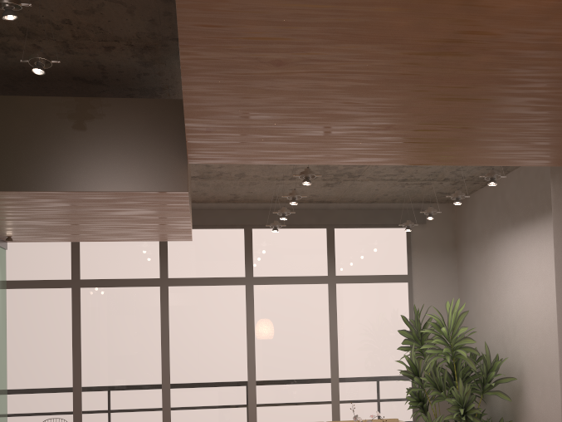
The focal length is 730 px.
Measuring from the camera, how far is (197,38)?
2.77 metres

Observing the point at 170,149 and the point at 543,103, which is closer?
the point at 543,103

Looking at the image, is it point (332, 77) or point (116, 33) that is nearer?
point (332, 77)

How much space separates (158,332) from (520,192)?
439cm

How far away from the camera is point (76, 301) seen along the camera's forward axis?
8.63 m

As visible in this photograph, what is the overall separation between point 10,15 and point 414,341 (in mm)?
6705

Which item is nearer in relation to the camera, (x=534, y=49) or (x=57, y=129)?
(x=534, y=49)

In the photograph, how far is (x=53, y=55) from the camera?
14.7 feet

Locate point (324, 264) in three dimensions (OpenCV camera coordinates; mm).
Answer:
(545, 663, 9037)

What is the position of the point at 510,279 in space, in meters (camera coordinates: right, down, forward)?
(2.42, 0.72, 7.61)

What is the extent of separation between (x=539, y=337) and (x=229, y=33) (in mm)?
5301

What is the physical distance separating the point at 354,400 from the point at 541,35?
6685mm

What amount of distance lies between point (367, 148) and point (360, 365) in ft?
16.7

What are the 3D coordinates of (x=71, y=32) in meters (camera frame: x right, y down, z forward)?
(-1.13, -0.95, 4.18)

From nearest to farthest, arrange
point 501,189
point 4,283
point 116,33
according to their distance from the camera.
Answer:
point 116,33, point 4,283, point 501,189

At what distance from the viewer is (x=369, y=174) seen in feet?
25.1

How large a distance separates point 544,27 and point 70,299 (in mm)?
7040

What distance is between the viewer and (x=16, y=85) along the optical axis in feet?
16.3

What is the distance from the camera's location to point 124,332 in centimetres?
863

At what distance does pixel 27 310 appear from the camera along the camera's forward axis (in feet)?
28.1

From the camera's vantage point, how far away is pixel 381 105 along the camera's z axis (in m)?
3.55

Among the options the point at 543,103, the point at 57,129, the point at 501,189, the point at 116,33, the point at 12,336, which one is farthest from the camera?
the point at 12,336

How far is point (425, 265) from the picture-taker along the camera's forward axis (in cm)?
918
